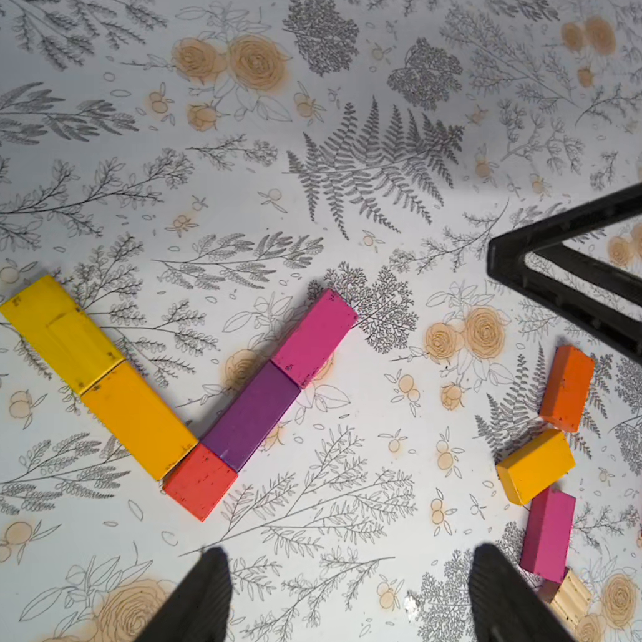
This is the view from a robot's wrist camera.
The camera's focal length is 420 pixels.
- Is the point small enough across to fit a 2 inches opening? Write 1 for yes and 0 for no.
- 1
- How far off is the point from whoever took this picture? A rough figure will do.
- 9 inches.
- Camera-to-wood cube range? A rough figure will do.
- 12 inches.
